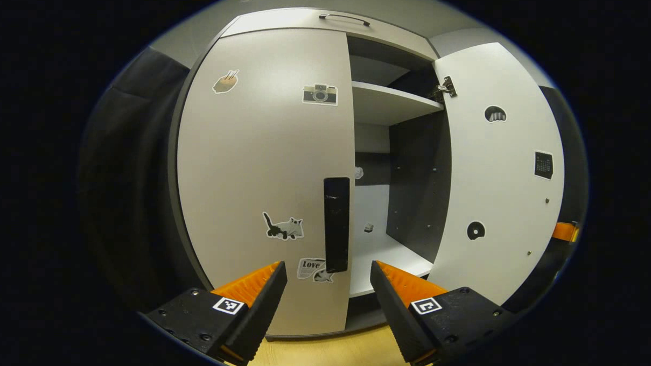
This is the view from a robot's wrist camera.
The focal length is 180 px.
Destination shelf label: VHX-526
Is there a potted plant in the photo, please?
No, there isn't.
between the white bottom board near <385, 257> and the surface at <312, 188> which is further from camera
the white bottom board near <385, 257>
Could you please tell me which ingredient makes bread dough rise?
Yeast.
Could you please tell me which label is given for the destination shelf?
VHX-526
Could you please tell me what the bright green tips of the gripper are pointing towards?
The gripper's tips are actually orange, and they point towards the cabinet.
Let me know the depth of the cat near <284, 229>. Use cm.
about 21.5 centimetres
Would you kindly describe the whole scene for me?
A wide, round camera view shows a pale cabinet with stickers on its doors. The left door is closed, while the right one stands open to reveal shelves inside. Two gripper fingers reach in from the bottom of the view.
